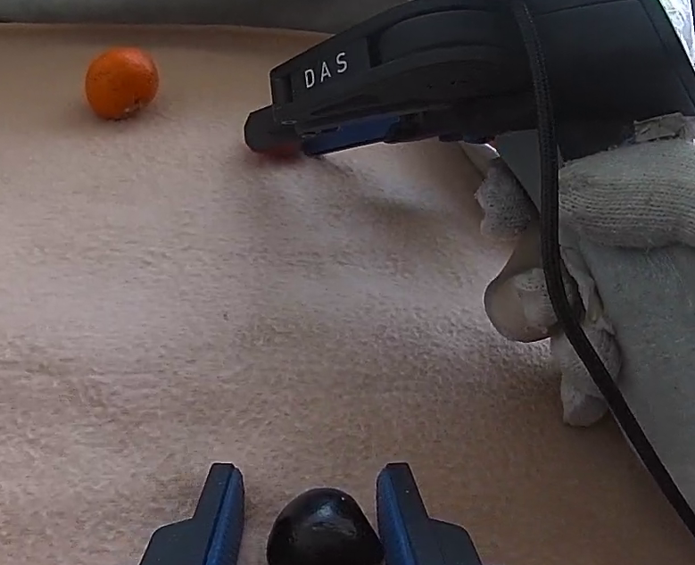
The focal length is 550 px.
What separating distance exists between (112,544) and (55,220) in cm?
12.5

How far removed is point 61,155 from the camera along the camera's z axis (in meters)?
0.211

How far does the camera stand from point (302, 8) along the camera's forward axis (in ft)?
1.138

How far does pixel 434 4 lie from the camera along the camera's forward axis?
127 mm

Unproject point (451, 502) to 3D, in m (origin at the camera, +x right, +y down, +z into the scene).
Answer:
(0.028, 0.057, 0.136)

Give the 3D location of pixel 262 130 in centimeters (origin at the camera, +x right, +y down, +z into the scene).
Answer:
(-3.6, -6.7, 23.2)

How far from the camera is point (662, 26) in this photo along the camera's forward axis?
0.103 meters

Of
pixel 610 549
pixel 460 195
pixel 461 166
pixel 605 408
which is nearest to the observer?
pixel 610 549

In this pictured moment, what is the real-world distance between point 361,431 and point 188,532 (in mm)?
65

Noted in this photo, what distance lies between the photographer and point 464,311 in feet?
0.655

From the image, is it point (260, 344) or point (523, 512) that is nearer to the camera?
point (523, 512)

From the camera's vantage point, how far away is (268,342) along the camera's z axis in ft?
0.533

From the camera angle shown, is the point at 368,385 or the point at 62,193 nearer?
the point at 368,385

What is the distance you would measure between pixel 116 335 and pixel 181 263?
0.131 ft

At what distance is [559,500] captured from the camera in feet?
0.473

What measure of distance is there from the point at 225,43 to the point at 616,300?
30.5cm

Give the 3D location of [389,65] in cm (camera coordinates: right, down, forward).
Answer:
(1.1, -5.7, 13.6)

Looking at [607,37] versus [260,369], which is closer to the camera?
[607,37]

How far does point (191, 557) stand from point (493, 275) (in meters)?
0.176

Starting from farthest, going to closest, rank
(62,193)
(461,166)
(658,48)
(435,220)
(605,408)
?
(461,166) → (435,220) → (62,193) → (605,408) → (658,48)

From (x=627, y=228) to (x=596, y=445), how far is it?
0.256 feet

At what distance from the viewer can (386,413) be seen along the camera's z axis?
153 mm

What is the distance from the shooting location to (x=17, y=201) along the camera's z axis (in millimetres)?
182
